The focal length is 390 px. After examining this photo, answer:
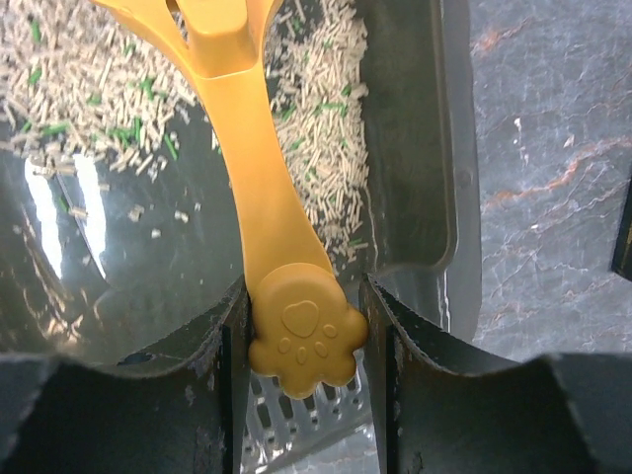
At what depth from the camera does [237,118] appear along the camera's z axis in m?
0.116

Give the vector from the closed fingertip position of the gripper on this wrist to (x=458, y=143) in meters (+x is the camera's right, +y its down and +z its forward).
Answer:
(0.059, -0.055, 0.001)

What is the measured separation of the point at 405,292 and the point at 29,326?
187mm

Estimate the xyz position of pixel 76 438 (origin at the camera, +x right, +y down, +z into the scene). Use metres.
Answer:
(-0.025, 0.021, 0.040)

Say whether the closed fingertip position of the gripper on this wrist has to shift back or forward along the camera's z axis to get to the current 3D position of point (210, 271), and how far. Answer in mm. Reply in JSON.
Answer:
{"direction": "forward", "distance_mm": 63}

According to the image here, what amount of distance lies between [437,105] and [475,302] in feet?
0.282

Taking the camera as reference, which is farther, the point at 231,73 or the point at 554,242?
the point at 554,242

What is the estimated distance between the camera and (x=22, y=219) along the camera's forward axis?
183mm

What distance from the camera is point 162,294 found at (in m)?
0.208

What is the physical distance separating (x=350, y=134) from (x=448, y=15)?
3.53 inches

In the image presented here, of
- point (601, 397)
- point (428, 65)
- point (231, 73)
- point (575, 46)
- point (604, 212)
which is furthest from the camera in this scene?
point (604, 212)

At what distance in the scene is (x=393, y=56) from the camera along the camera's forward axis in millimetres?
193

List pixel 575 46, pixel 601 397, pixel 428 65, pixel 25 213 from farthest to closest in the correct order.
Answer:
pixel 575 46, pixel 25 213, pixel 428 65, pixel 601 397

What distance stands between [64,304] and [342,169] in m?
0.164

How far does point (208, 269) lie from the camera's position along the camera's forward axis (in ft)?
0.696

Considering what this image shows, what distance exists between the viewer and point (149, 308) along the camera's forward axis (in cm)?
20.8

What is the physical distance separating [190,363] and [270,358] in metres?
0.049

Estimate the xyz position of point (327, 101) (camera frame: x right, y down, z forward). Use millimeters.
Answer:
(7, -74, 210)

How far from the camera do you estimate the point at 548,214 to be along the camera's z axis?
27.8cm

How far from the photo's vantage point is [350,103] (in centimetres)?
21.4

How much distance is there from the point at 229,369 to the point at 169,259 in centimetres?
12.5

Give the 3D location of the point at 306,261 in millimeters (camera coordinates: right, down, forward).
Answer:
(-2, 7, 123)

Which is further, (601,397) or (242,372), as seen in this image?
(242,372)

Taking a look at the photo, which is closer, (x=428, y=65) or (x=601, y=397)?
(x=601, y=397)

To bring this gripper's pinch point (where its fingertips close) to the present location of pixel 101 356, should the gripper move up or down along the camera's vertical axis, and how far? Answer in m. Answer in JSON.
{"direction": "down", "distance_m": 0.046}

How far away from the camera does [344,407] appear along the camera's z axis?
0.173 meters

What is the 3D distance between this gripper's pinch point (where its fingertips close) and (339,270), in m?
0.088
